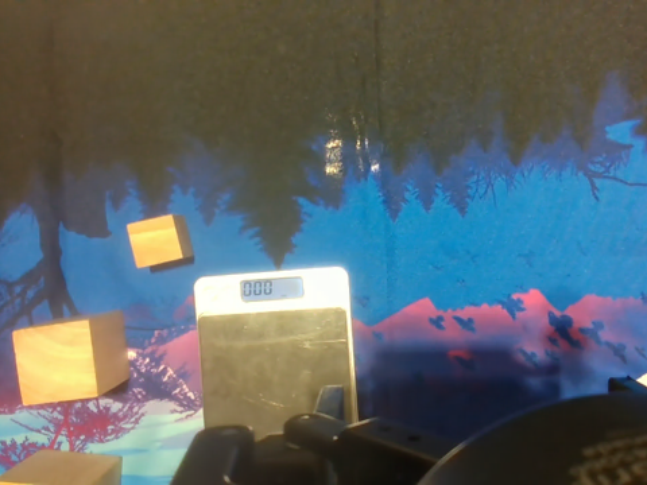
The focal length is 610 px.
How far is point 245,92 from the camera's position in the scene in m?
0.43

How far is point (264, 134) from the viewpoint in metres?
0.43

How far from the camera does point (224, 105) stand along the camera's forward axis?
1.419ft

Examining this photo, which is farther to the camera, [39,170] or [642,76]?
[39,170]

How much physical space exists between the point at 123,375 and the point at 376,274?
18.7 centimetres

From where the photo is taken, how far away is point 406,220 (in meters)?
0.42

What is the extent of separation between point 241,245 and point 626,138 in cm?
27.9

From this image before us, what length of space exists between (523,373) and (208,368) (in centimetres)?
21.9

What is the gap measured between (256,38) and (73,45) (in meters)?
0.13

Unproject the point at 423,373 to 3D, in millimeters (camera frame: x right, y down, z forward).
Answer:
(71, 93, 425)

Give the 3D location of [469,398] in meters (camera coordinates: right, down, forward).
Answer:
(0.103, 0.110, 0.423)

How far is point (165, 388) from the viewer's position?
0.44 meters

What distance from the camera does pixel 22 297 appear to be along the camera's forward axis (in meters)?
0.45

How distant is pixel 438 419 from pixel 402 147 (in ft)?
0.63

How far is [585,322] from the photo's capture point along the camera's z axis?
41.7cm

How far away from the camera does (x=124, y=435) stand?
441 mm

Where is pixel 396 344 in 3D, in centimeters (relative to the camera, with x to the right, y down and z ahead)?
(5.2, 7.2, 42.5)

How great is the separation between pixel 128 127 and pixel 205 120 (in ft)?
0.18

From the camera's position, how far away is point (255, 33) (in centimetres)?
42.9

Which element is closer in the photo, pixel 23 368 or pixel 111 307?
pixel 23 368
